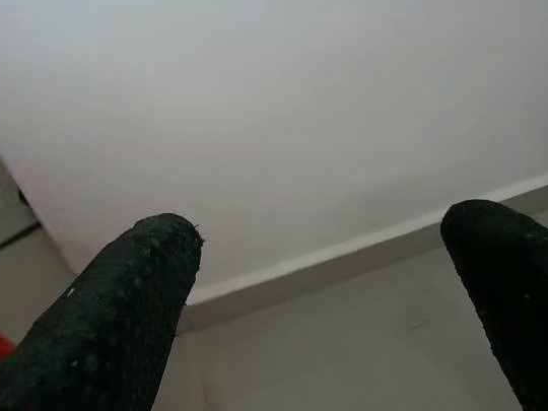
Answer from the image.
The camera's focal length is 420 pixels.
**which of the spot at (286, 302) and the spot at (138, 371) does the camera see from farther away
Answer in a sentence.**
That's the spot at (286, 302).

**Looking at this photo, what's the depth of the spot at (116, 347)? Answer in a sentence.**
It's 0.064m away.

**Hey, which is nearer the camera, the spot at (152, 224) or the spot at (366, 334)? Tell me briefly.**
Looks like the spot at (152, 224).

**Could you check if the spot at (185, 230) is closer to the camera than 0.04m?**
Nope

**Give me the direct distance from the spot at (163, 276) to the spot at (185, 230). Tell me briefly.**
Roughly 0.017m.

